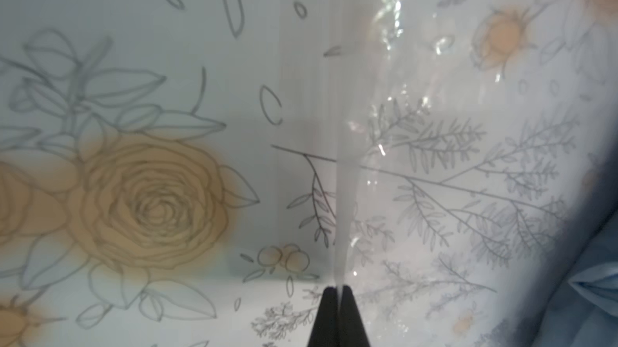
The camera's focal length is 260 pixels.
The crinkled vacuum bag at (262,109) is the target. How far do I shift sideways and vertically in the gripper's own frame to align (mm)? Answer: left: 20 mm and up: 64 mm
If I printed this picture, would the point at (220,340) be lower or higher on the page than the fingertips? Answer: lower
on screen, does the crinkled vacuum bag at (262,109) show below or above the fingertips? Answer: above
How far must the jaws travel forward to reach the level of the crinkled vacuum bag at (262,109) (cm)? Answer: ~1.0 cm
